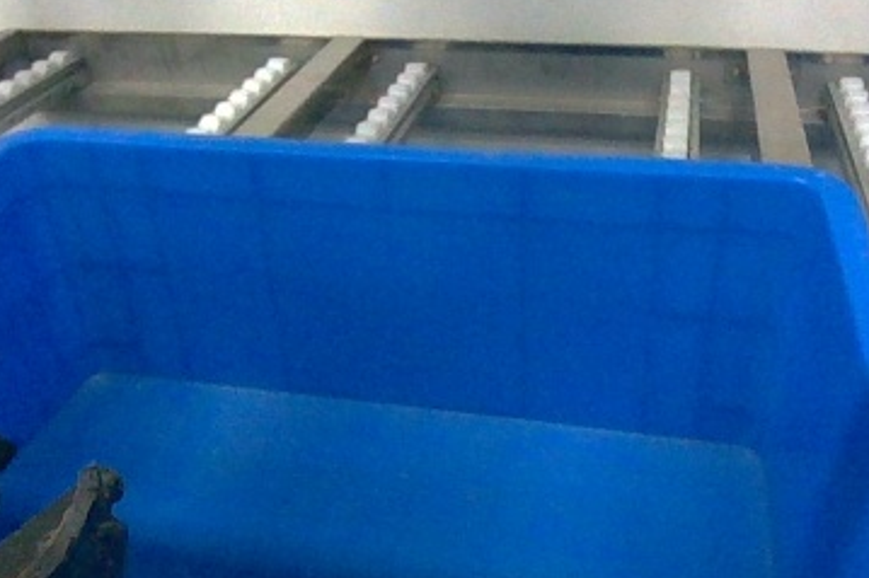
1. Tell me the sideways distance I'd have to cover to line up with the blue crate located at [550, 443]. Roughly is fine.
5 cm to the right
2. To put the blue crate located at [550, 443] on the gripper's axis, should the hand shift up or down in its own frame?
down
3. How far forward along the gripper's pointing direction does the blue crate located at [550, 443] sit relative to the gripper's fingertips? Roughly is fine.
34 cm
